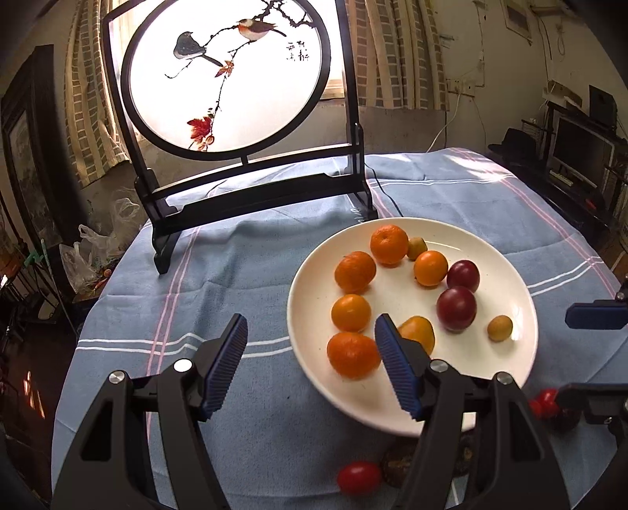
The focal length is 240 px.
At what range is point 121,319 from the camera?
0.813 ft

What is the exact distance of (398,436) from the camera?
0.131m

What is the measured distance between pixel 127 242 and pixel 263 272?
0.964 meters

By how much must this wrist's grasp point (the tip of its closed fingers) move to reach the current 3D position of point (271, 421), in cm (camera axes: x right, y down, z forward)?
(-3.1, 9.7, 3.0)

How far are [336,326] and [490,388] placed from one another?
0.170 metres

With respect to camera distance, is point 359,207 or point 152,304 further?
point 359,207

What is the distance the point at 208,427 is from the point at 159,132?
0.358m

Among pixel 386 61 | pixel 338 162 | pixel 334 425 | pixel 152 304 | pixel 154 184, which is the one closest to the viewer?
pixel 334 425

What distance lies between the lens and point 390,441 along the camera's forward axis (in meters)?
0.136

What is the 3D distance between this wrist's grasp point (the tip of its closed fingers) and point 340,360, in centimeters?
5.3

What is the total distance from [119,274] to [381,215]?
458mm

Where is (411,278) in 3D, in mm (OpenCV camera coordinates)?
(112, 23, 253)

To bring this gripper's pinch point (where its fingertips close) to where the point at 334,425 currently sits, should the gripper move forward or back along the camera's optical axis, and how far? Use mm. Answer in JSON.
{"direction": "forward", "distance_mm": 23}

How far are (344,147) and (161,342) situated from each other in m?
0.361

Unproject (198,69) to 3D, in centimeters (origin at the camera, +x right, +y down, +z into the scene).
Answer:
(-14.9, -25.1, 22.1)

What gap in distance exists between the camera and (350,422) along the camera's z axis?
154 millimetres

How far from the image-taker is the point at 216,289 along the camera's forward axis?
0.271m

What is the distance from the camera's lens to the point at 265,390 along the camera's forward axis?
0.601 feet

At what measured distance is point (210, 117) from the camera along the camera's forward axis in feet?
0.891

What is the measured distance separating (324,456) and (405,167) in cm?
55.1

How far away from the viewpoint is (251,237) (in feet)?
1.161

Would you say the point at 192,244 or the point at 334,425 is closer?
the point at 334,425

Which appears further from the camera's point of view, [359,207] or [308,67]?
[359,207]

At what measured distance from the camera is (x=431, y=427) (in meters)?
0.047

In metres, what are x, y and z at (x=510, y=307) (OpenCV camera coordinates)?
(0.213, 0.053, 0.188)

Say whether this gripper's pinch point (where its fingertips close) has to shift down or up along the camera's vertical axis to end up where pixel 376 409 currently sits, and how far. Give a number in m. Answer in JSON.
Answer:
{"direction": "down", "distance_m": 0.077}

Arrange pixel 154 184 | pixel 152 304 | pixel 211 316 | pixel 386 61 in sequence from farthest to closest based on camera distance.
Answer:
1. pixel 386 61
2. pixel 154 184
3. pixel 152 304
4. pixel 211 316
